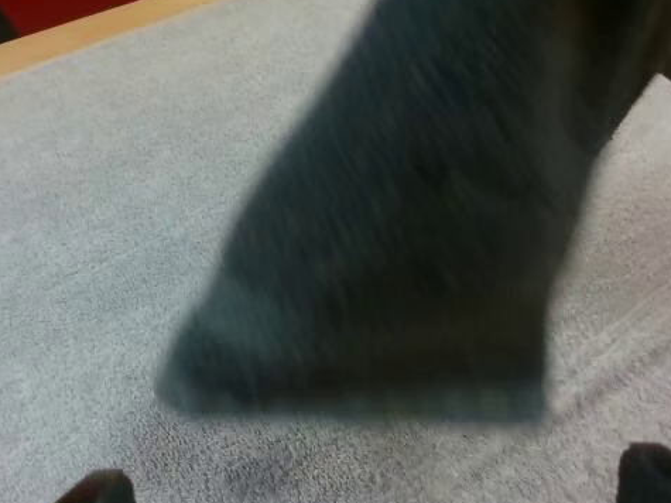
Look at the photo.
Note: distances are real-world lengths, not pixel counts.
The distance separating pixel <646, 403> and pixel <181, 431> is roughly 253 millimetres.
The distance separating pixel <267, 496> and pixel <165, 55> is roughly 348 millimetres.
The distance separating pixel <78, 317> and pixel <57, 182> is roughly 106 millimetres.
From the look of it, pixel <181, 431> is 437 millimetres from the camera.
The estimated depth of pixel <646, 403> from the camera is 474 millimetres.
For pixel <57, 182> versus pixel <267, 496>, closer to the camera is pixel <267, 496>.
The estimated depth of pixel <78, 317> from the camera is 478 millimetres.
